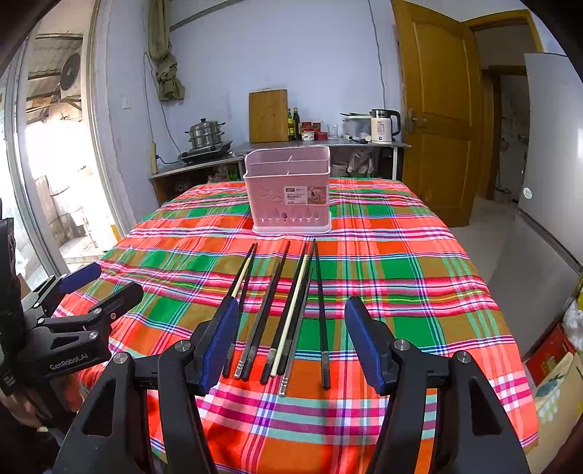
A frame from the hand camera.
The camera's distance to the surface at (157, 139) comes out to 1.38 meters.
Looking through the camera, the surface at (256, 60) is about 1.35 meters away.
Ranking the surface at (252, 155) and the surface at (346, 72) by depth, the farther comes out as the surface at (346, 72).
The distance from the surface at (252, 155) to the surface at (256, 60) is 1.63 meters.
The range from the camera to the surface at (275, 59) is 1.35 meters.
